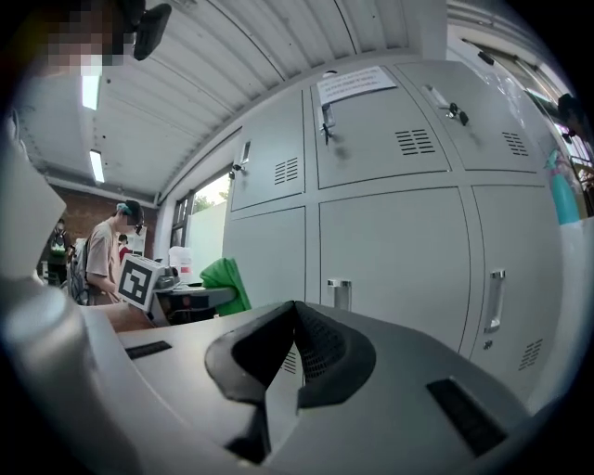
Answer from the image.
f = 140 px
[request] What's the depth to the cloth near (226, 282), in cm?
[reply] Around 21.4 centimeters.
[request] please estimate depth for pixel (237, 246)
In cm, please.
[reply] Estimated at 38.6 centimeters.
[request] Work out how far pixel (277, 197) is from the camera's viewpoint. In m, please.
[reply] Depth: 0.339 meters.
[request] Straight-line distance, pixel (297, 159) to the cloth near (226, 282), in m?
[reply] I get 0.316 meters.
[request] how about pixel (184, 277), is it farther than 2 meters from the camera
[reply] no
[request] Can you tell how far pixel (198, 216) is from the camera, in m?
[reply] Maybe 2.119 meters.
